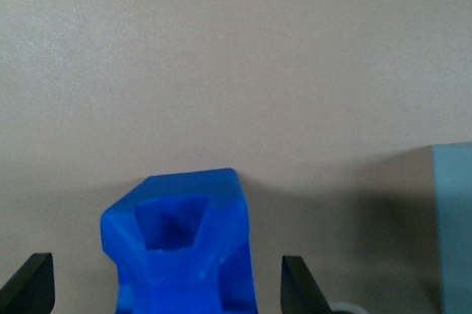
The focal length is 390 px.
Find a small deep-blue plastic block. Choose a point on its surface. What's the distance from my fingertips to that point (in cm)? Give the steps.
Where the fingertips would meet: pixel (174, 255), depth ≈ 15.5 cm
Small deep-blue plastic block: pixel (179, 273), depth ≈ 10.9 cm
Forward = object depth - fingertip depth = 10.9 - 15.5 = -4.6 cm
Right of the fingertips ≈ 0.4 cm
Down from the fingertips ≈ -1.0 cm
Straight-line distance = sqrt(forward^2 + right^2 + down^2) = sqrt((-4.6)^2 + 0.4^2 + (-1.0)^2) = 4.7 cm
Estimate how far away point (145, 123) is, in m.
0.198
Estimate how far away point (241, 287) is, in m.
0.117
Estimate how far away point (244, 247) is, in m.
0.121
